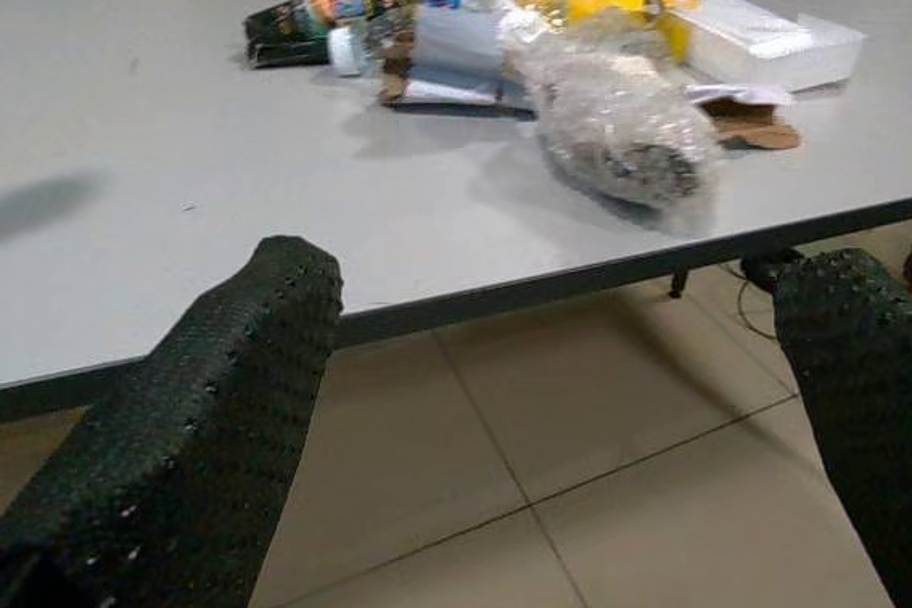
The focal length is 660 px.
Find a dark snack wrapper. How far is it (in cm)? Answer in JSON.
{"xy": [312, 12], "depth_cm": 42.8}
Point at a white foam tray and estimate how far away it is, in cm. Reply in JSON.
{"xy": [769, 36], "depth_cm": 46.4}
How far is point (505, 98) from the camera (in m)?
0.383
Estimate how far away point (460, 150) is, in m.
0.353
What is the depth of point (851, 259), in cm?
8.9
